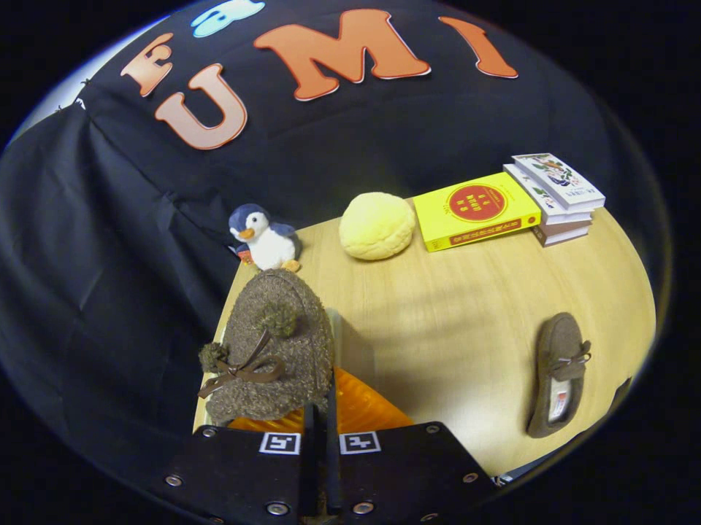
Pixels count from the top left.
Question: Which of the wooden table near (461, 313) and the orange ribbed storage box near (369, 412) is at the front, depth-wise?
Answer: The orange ribbed storage box, it seems.

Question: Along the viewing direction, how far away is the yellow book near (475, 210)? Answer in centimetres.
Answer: The camera is 44.9 cm from the yellow book near (475, 210).

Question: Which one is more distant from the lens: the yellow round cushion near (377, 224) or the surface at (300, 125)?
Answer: That's the surface at (300, 125).

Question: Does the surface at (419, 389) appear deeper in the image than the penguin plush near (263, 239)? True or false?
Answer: False.

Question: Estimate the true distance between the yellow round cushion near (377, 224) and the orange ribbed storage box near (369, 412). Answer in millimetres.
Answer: It comes to 403 mm.

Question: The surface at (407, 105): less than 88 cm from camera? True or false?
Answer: True.

